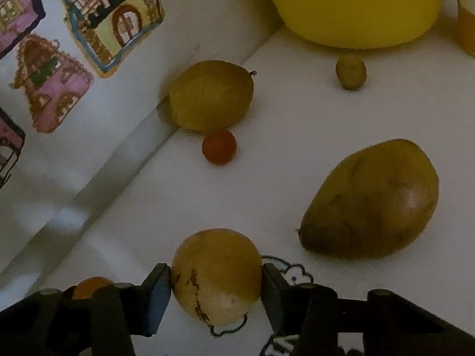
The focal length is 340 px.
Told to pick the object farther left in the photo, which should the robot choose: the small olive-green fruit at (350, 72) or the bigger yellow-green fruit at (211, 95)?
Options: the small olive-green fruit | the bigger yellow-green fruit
the bigger yellow-green fruit
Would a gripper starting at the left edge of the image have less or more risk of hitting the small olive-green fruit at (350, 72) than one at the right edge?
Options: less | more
less
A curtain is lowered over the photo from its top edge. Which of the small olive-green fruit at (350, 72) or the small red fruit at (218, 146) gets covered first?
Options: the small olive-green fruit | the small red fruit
the small olive-green fruit
